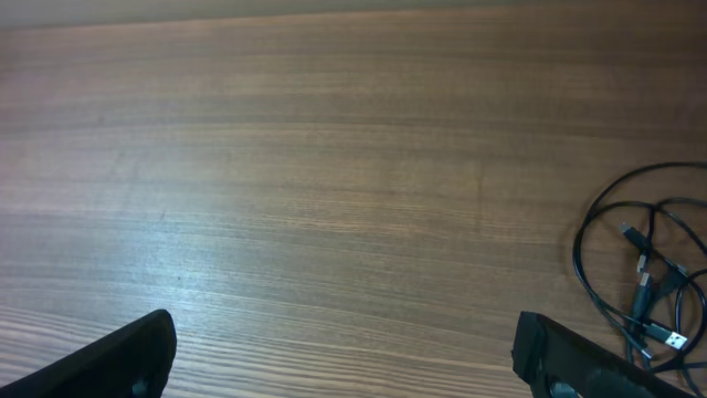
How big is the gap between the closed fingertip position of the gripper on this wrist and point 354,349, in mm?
271

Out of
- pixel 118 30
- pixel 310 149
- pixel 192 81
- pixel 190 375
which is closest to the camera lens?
pixel 190 375

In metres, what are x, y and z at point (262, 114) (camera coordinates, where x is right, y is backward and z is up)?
(-0.122, -0.500, 0.117)

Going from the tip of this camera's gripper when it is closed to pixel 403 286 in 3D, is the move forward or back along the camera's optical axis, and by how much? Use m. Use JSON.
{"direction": "forward", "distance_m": 0.269}

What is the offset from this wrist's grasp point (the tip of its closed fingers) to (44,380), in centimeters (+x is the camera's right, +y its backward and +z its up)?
(-5.0, 3.6, 0.5)

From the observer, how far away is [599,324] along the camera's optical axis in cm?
32.5

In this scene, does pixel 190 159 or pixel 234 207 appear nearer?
pixel 234 207

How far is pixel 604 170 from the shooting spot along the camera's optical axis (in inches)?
15.53

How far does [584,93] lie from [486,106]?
0.123 meters

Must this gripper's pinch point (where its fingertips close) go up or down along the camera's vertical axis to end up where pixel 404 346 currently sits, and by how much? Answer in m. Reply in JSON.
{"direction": "down", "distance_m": 0.105}

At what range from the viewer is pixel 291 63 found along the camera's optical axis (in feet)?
1.777

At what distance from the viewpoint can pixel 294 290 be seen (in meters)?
0.377

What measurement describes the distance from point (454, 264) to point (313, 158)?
21.2 centimetres

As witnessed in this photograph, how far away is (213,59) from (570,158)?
1.730 feet

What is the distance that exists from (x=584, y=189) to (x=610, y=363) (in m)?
0.385

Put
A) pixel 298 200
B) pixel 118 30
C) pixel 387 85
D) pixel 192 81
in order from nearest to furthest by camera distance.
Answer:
pixel 298 200 < pixel 387 85 < pixel 192 81 < pixel 118 30

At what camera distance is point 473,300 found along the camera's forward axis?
349 millimetres

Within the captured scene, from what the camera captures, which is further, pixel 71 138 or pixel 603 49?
pixel 71 138

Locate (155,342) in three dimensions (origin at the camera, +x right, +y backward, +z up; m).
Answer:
(-0.046, -0.085, -0.034)

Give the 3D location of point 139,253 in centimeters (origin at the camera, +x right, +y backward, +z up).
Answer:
(-24.8, -42.1, -6.6)

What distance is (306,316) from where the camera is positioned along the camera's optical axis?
0.362 m

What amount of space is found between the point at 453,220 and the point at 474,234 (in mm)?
26

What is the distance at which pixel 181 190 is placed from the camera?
455 millimetres

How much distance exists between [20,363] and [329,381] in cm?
33.4

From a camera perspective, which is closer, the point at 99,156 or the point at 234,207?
the point at 234,207

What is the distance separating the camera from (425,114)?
0.463m

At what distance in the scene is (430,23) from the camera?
1.784 ft
